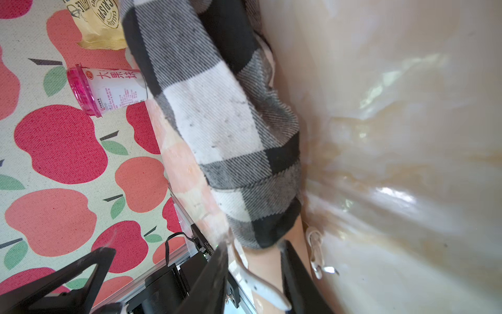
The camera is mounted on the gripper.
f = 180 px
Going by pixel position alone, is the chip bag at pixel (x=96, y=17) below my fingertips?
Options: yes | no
no
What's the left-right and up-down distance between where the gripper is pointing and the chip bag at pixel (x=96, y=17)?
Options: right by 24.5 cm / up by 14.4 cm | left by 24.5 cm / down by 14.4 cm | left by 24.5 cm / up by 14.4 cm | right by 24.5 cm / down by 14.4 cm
left by 24.5 cm / up by 14.4 cm
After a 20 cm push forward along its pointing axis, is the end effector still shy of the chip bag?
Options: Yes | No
Yes
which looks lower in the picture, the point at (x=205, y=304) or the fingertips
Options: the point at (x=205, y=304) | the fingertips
the point at (x=205, y=304)
